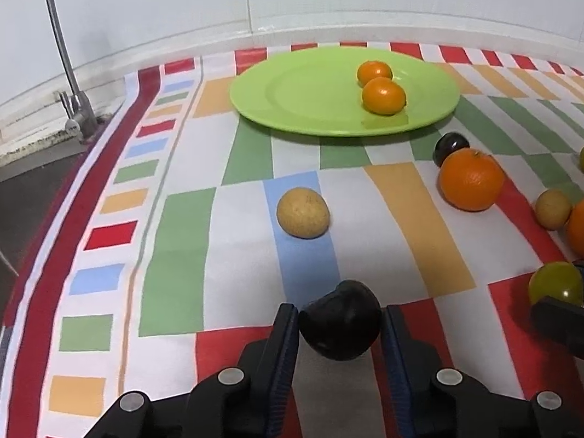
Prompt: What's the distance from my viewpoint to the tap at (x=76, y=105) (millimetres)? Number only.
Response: 287

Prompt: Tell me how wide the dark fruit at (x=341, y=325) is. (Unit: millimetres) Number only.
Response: 29

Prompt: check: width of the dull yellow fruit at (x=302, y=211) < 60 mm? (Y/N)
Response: Y

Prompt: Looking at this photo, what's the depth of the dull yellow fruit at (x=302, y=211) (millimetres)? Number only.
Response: 173

